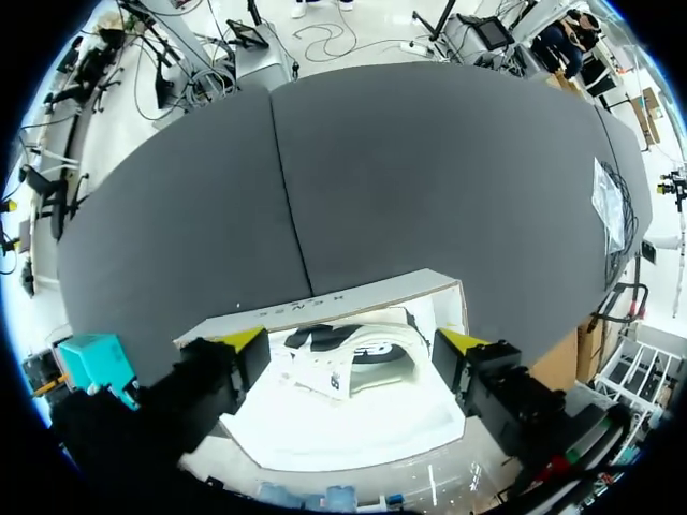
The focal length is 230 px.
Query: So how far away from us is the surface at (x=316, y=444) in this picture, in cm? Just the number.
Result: 24.8
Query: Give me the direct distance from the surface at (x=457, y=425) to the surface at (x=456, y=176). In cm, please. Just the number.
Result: 40.5
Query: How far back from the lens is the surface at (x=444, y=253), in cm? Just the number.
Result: 32.8
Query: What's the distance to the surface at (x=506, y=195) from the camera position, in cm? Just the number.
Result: 32.5
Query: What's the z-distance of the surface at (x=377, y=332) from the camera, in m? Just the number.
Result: 0.229
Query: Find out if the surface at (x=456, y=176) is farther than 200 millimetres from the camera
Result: yes
